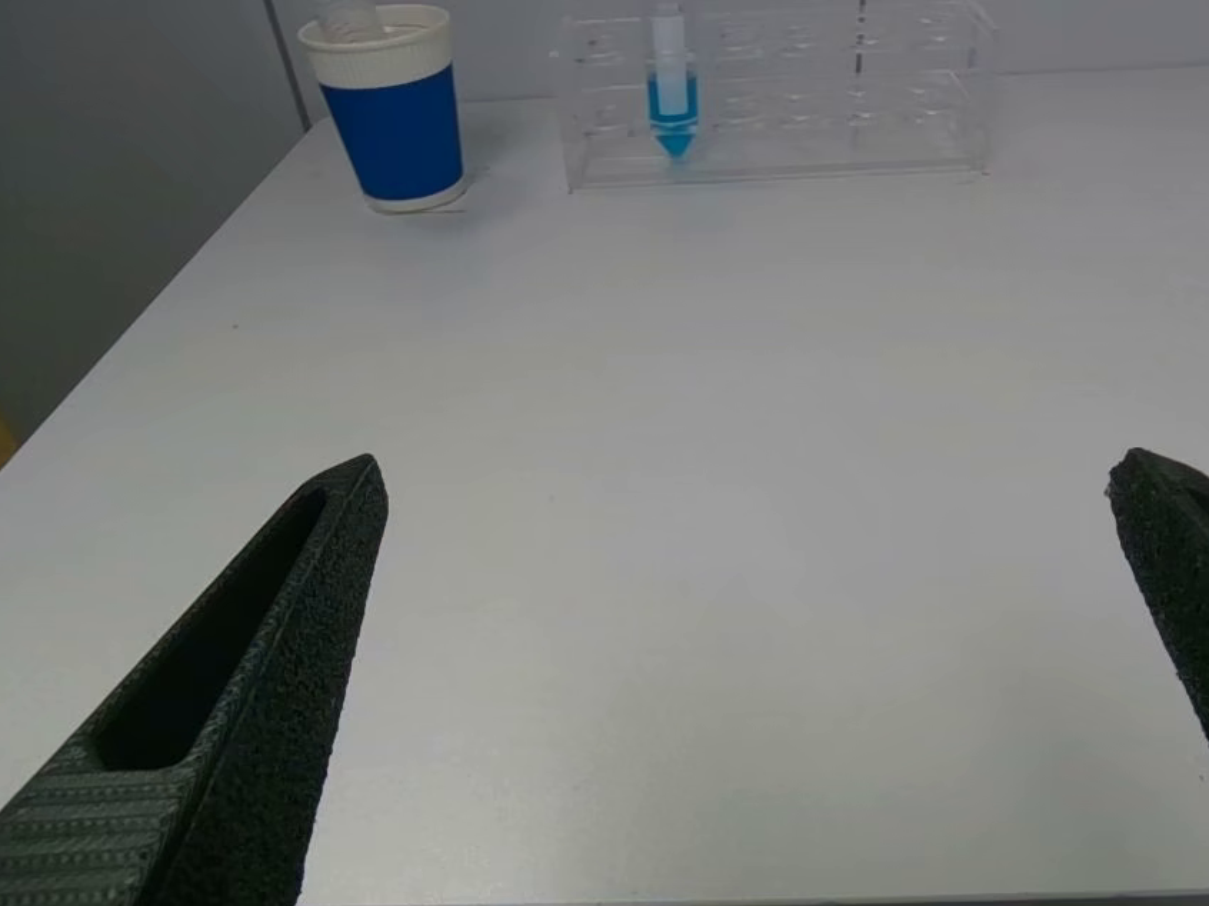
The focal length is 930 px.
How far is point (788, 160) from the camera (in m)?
0.540
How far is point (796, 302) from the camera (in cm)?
42.0
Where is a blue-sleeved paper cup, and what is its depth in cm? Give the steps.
Location: (387, 76)
Edge pixels: (336, 123), (455, 94)
Span in pixels = √((455 − 336)² + (123 − 94)²) = 122 px
Physical span ≈ 6.5 cm
Depth = focal length × physical span ÷ span in pixels = 930 × 6.5 ÷ 122 = 49.5 cm
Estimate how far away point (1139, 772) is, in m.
0.234
